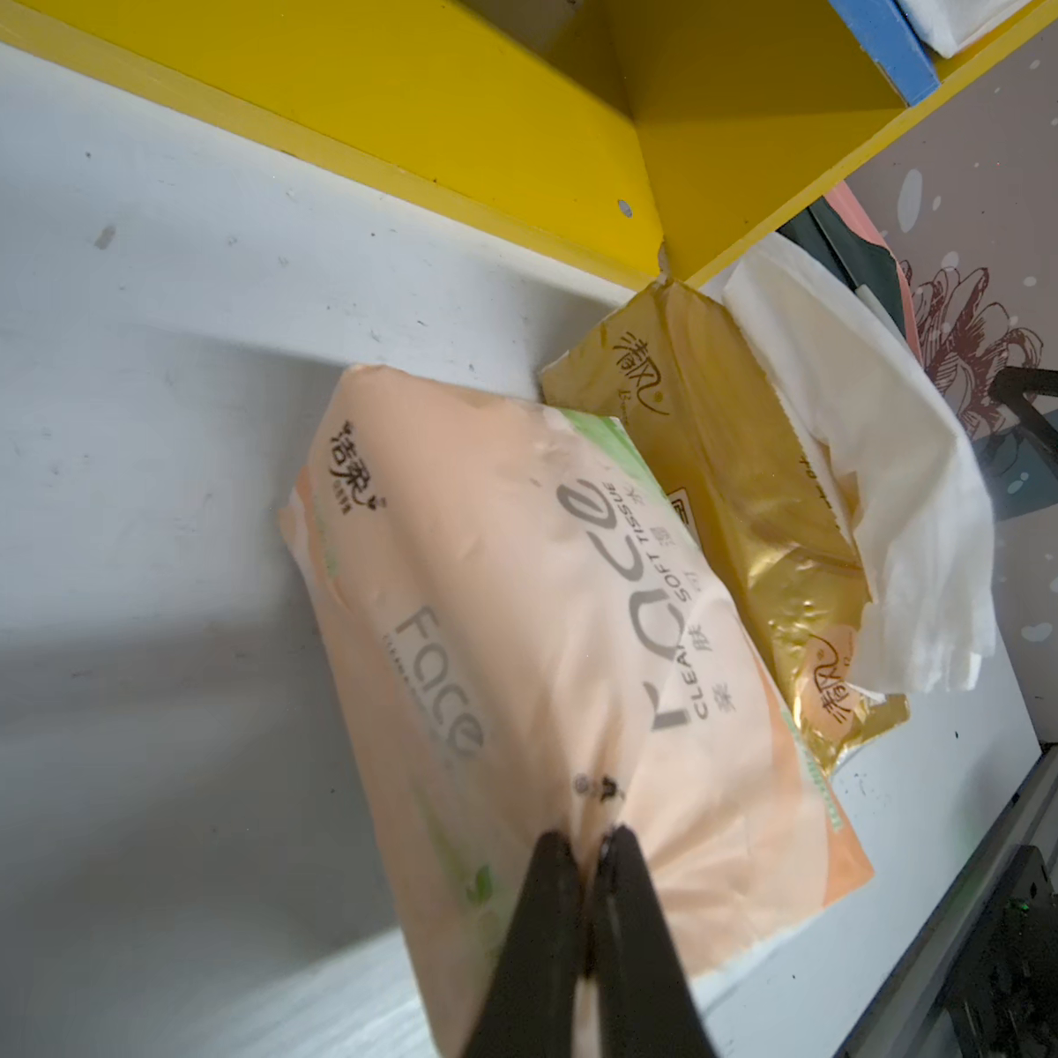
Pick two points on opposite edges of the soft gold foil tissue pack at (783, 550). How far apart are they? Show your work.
Physical span: about 16.1 cm
Opposite edges: (608, 318), (907, 715)
Apparent span = sqrt((907 - 608)^2 + (715 - 318)^2) = 497 px
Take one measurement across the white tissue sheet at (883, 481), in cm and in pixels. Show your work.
Physical span: about 12.8 cm
Opposite edges: (810, 256), (951, 688)
Apparent span = sqrt((951 - 810)^2 + (688 - 256)^2) = 454 px
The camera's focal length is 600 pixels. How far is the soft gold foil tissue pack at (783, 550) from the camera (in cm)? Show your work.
Distance from the camera = focal length * physical span / apparent span = 600 * 16.1 / 497 = 19.4 cm
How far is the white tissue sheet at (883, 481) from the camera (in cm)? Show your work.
Distance from the camera = focal length * physical span / apparent span = 600 * 12.8 / 454 = 16.9 cm
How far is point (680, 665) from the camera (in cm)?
11.5
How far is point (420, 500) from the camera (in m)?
0.115
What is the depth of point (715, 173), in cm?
30.0
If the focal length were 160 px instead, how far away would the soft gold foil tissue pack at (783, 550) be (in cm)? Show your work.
Distance from the camera = focal length * physical span / apparent span = 160 * 16.1 / 497 = 5.2 cm
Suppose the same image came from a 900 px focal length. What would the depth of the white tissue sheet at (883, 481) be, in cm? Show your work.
Distance from the camera = focal length * physical span / apparent span = 900 * 12.8 / 454 = 25.4 cm
